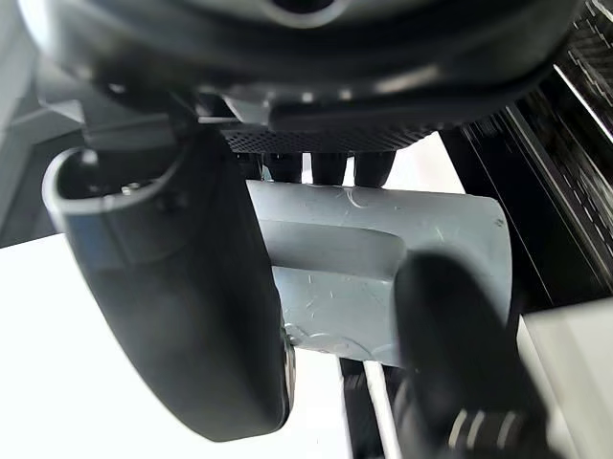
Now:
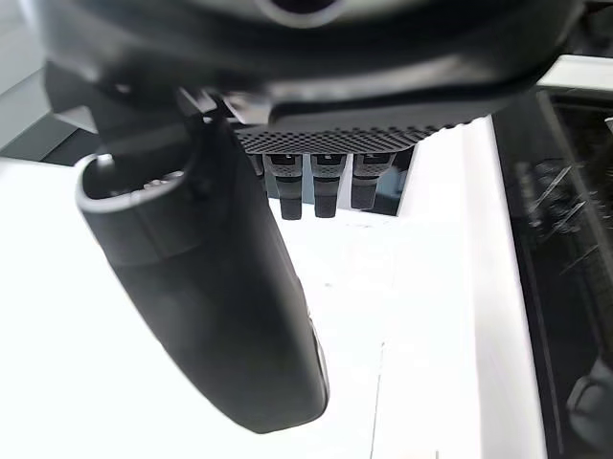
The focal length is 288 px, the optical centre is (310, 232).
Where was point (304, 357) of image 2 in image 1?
on the gripper
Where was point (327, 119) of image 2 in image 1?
on the gripper
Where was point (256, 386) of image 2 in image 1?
on the gripper
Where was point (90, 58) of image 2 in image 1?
on the gripper
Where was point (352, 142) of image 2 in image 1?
on the gripper
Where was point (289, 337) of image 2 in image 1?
on the gripper
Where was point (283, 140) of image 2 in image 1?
on the gripper
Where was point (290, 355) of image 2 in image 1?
on the gripper
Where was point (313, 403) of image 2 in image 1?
on the gripper
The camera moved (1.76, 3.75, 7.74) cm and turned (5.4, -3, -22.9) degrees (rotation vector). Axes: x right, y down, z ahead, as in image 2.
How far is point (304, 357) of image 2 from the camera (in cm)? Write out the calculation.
In image 1: it moves with the camera, so can't triangulate
Depth by eye ≈ 7.5 cm
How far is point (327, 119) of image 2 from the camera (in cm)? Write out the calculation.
In image 1: it moves with the camera, so can't triangulate
Depth by eye ≈ 5.6 cm
